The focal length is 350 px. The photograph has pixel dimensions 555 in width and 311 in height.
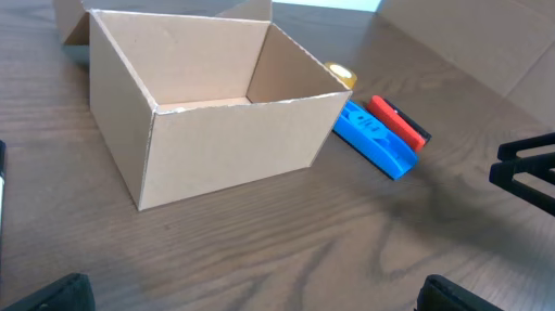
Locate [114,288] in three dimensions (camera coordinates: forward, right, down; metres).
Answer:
(0.220, -0.107, 0.088)

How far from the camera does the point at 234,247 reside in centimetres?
27.9

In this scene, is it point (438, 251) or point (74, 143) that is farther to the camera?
point (438, 251)

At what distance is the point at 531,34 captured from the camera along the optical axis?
0.79 m

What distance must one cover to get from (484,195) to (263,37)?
1.164ft

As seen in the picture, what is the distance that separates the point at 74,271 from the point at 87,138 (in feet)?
0.44

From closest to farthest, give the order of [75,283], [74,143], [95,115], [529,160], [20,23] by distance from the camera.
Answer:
[75,283] → [529,160] → [74,143] → [95,115] → [20,23]

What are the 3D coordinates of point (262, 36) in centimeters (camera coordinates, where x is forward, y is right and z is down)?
(39.3, -1.8, -13.1)

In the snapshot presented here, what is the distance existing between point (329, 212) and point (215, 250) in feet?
0.42

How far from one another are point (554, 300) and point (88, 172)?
0.47 metres

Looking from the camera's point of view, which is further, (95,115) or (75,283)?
(95,115)

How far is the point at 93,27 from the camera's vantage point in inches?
10.68

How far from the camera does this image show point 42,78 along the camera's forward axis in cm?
34.3

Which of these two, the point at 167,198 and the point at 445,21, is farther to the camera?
the point at 445,21

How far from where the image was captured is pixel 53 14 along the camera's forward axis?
0.44 meters

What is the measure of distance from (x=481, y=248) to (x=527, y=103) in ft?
1.89

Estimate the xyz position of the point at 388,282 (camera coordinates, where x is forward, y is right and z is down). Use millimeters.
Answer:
(311, 96, 111)

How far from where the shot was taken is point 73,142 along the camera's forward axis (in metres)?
0.30

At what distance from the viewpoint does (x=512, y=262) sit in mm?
395

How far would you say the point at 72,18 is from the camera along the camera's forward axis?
13.12 inches

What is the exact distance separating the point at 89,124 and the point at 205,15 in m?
0.37

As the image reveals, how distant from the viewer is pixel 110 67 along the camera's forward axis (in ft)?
0.85

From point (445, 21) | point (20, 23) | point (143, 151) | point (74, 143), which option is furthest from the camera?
point (445, 21)
